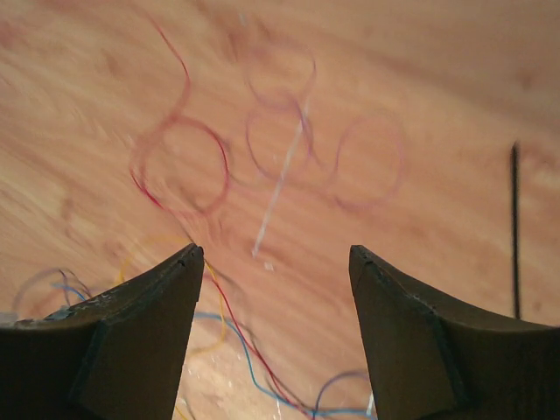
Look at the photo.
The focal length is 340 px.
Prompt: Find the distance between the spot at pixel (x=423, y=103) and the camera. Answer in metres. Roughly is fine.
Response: About 0.32 m.

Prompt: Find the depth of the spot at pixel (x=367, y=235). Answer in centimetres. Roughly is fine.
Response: About 32 cm.

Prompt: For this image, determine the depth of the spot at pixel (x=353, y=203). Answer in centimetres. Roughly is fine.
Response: About 33 cm.

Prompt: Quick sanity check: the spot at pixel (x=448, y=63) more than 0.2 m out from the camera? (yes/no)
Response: Yes.

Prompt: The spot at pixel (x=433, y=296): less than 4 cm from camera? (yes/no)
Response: No.

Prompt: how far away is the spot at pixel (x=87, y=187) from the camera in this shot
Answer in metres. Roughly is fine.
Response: About 0.41 m.

